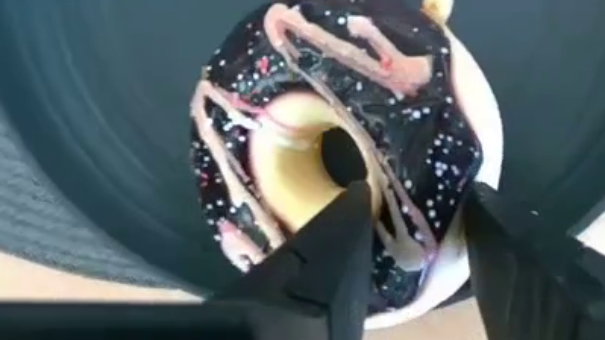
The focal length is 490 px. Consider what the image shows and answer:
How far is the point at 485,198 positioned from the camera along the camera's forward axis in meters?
0.09

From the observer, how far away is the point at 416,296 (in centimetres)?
10.2

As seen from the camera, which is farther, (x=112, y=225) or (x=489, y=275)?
(x=112, y=225)

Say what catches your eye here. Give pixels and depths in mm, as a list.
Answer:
- chocolate-sprinkled donut (340, 152): 120 mm
- small dark plate (67, 61): 155 mm

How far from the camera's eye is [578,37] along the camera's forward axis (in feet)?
0.41

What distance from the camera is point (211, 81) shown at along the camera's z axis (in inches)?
4.50

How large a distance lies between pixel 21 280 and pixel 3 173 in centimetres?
3.8

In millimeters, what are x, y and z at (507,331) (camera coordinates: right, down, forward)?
(34, 27, 78)

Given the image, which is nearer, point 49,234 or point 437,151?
point 437,151

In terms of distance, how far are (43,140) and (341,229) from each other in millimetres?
111

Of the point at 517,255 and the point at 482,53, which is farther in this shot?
the point at 482,53

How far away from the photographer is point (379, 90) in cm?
9.5

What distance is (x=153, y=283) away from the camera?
17.4 centimetres

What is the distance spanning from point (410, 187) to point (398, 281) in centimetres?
2.1

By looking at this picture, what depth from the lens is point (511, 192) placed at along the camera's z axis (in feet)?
0.44

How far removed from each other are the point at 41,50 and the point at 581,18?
157 millimetres

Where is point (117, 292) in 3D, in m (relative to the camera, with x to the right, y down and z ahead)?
(-0.061, 0.041, 0.178)

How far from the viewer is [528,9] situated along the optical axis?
0.13m
